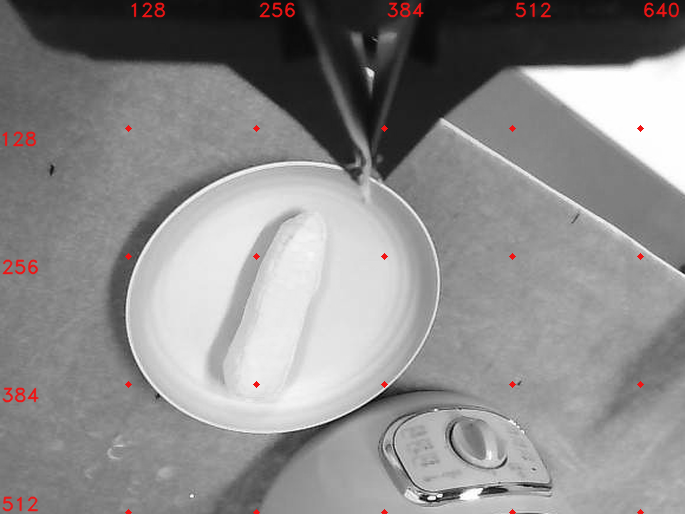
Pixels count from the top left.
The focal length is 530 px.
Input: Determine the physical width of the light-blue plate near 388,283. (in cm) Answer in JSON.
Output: {"result_cm": 19.8}
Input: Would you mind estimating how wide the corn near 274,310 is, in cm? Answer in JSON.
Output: {"result_cm": 3.7}
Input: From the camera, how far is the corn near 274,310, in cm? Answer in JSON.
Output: {"result_cm": 32.1}
